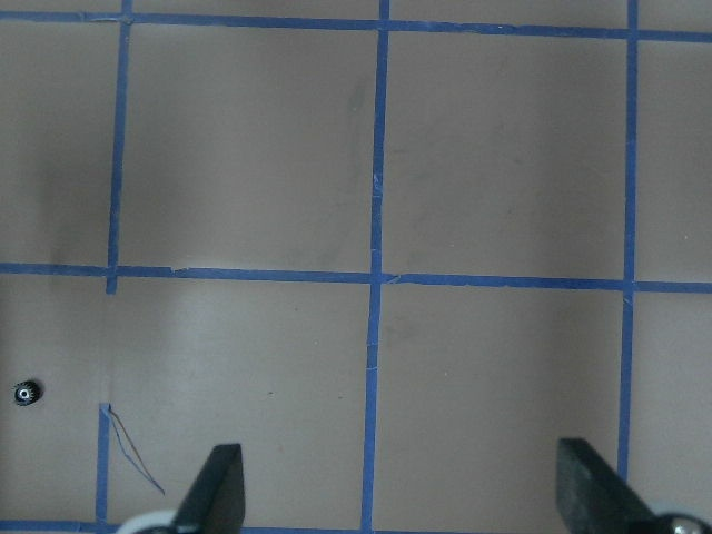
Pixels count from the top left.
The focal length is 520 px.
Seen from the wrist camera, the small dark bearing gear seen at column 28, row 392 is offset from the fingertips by 12.5 inches to the left.
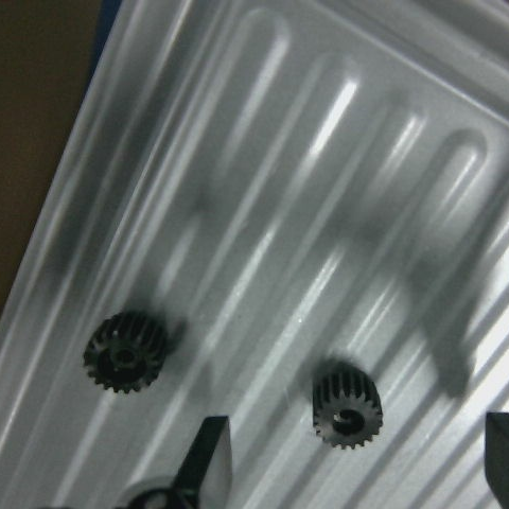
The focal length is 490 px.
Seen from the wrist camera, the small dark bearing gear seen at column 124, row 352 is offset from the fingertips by 2.7 inches to the left.
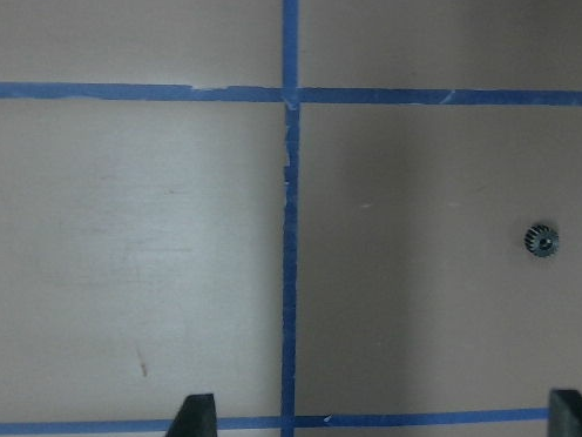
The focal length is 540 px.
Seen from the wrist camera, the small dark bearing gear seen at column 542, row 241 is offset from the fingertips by 5.2 inches to the right.
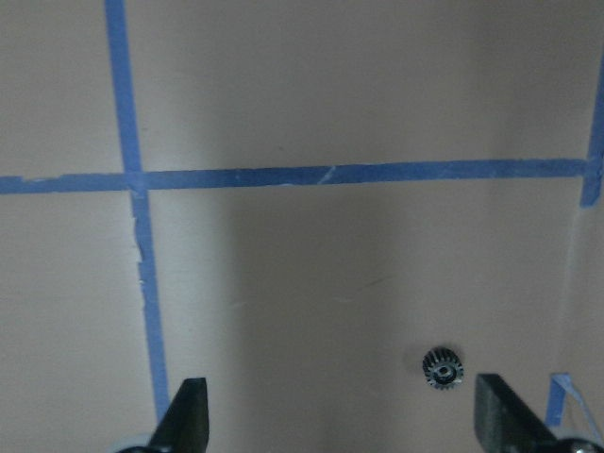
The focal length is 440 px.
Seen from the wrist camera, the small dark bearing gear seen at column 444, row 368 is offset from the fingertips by 2.7 inches to the right.
